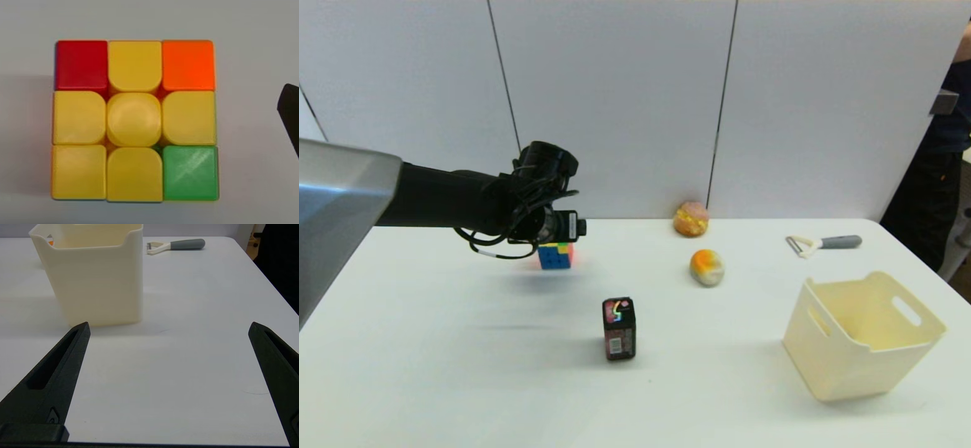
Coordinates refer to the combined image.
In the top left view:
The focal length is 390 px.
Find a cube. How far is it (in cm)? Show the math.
Location: (135, 120)
Opposite edges: (134, 92), (134, 147)
Size in the image = 147 - 92 = 55 px
True size ≈ 1.9 cm
Distance from the camera = focal length * true size / size in the image = 390 * 1.9 / 55 = 13.5 cm
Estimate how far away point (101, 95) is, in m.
0.14
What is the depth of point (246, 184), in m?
0.19
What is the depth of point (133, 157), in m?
0.14
